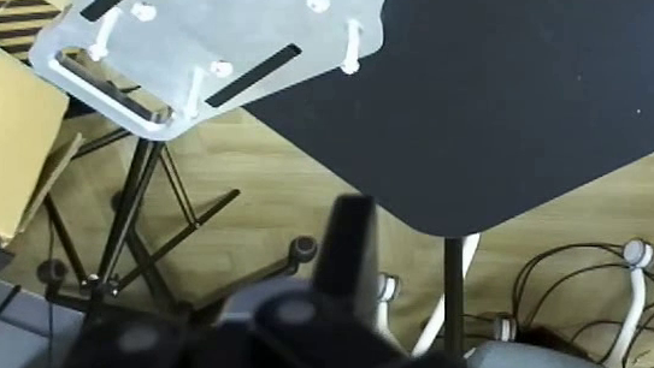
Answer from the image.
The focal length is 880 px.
Estimate the camera's range to the spot at (372,7). 61.2 centimeters
What's the distance between the spot at (601,82) and the spot at (471,65)? 10.5 centimeters
What's the range from the camera to the spot at (98,137)? 178.9 centimeters
Estimate, in the real 3D scene, the distance from the spot at (545,298) to the spot at (98,137). 119.6 centimeters
Which is nearer in depth, the spot at (420,361) or the spot at (601,82)? the spot at (420,361)
distance the spot at (241,24) and the spot at (372,7) 9.5 centimeters
